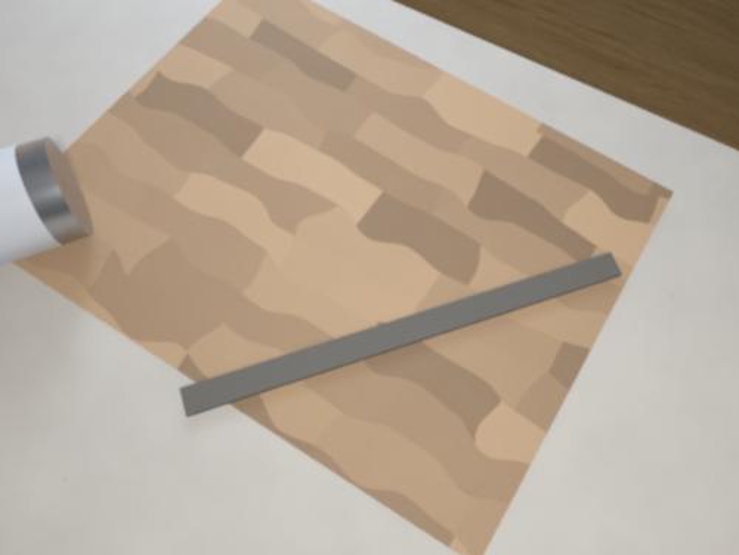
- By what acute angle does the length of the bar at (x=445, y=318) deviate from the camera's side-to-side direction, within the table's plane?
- ~19 deg.
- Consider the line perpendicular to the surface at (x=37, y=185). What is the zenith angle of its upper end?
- ~27 deg.
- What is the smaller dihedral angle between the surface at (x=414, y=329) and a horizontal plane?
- ~0 deg.
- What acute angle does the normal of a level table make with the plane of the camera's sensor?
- ~65 deg.
